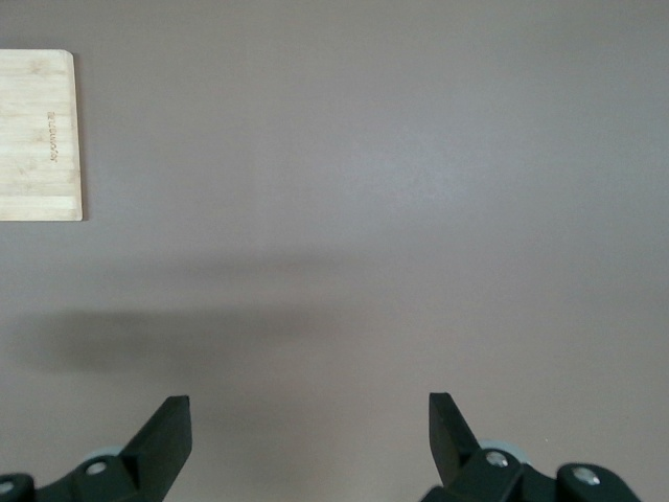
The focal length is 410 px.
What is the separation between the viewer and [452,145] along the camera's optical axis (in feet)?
1.890

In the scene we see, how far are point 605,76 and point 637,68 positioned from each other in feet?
0.142

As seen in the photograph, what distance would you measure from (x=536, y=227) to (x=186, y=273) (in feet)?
1.699

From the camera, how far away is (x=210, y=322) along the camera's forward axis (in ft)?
1.990

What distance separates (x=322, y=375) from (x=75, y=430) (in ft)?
1.301

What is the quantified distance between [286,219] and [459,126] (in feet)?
0.920

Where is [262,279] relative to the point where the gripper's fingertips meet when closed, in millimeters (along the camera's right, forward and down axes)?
(-99, 435, -20)

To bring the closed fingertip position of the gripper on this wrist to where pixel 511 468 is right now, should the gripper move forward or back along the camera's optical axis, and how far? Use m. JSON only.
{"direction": "back", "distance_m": 0.063}

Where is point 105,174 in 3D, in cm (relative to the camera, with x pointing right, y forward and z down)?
(-34.2, 59.2, -11.6)

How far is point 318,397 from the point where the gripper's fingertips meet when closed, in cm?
47.7

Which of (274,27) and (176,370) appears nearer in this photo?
(274,27)

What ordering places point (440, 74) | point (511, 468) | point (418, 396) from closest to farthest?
1. point (511, 468)
2. point (440, 74)
3. point (418, 396)

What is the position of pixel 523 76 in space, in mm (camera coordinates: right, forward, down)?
(262, 565, -248)

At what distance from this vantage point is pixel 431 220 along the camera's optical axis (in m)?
0.586

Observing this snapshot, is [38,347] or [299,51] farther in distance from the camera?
[38,347]

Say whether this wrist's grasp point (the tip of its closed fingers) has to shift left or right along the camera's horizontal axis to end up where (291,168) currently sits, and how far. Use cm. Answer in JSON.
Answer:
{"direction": "left", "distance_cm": 5.6}

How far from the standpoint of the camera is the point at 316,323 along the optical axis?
60.3 centimetres

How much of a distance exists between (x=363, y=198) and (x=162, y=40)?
36.6 cm

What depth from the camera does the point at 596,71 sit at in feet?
1.843

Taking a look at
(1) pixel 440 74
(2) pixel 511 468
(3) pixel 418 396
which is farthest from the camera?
(3) pixel 418 396

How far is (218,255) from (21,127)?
13.29 inches

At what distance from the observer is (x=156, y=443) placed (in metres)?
0.121

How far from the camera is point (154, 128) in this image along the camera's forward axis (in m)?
0.585

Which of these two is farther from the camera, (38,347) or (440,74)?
(38,347)

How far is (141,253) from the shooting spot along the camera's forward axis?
0.600 metres

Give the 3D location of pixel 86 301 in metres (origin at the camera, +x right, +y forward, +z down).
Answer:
(-0.380, 0.608, 0.074)

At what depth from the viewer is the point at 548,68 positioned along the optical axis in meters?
0.563
